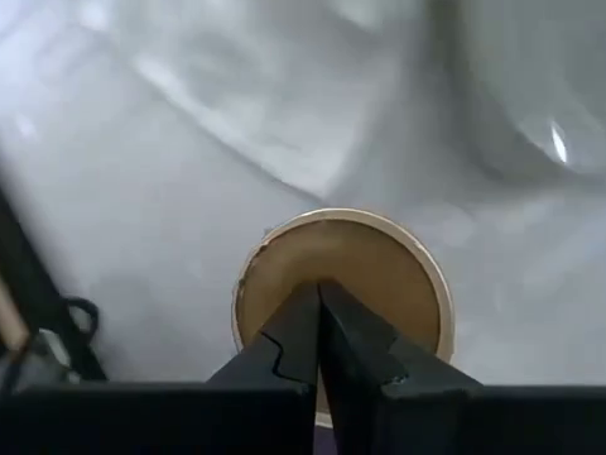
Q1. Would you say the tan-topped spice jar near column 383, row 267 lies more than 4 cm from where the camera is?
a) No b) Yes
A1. b)

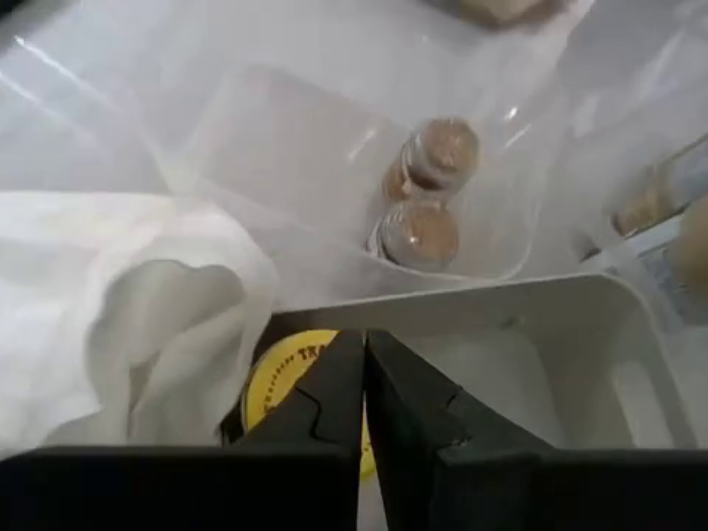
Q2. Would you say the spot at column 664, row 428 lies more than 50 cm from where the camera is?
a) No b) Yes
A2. a)

